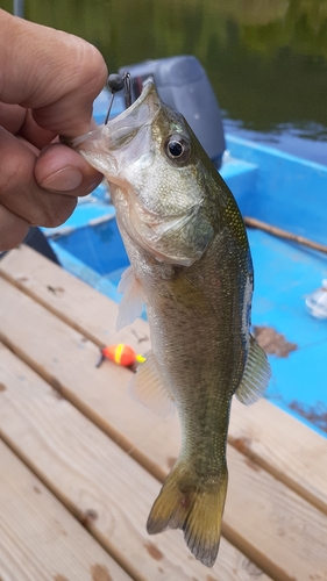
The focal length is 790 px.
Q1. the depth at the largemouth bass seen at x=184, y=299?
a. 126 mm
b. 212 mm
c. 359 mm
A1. c. 359 mm

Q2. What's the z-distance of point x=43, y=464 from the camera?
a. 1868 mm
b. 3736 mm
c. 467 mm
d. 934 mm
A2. c. 467 mm

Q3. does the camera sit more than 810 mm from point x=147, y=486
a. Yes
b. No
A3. b. No

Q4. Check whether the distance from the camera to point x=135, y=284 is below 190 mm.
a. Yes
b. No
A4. b. No

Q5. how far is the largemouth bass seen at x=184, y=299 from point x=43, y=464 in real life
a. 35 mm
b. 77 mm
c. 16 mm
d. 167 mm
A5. d. 167 mm

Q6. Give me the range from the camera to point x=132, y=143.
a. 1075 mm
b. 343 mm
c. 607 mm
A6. b. 343 mm

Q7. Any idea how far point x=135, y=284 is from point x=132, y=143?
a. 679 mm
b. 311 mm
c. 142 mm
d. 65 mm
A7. d. 65 mm

